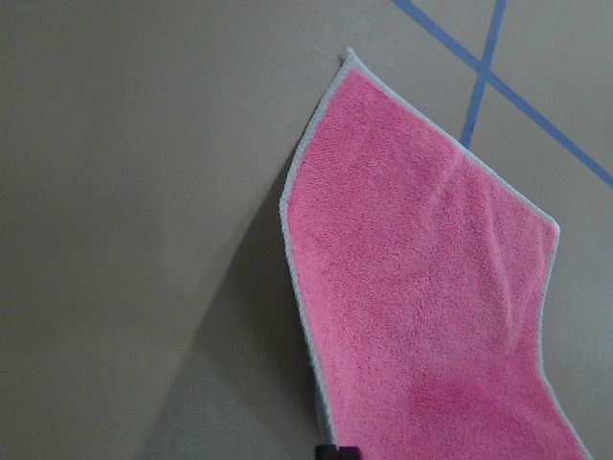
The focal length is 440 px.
1. Distance of point column 182, row 218 from the lens (inches)? Round it. Tell me briefly.
Estimated at 9 inches.
2. Tell me the distance from the viewpoint to point column 178, row 103. I need it in inches. Round it. Tell me briefly.
Depth: 9 inches.
3. Point column 176, row 387 is how far from the camera (inches)? Round it. Tell me briefly.
Looks like 9 inches.
4. i need the depth for point column 95, row 203
I need it in inches. Round it. Tell me briefly.
8 inches.
5. How far would I have to move to get from point column 113, row 243 to point column 251, row 349 in a straight line (inches)? Round it. Tell me briefly.
roughly 3 inches
6. Compare the depth of point column 412, row 430 and point column 113, row 243. Which is farther? Tell me briefly.
Point column 412, row 430 is more distant.
7. Give the 3D distance separating point column 95, row 203 and point column 412, row 430. I need it in inches. Round it. Tell me briefly.
About 9 inches apart.
8. distance from point column 176, row 387 to point column 178, row 103 (inches)? Round it. Tell me briefly.
Approximately 6 inches.
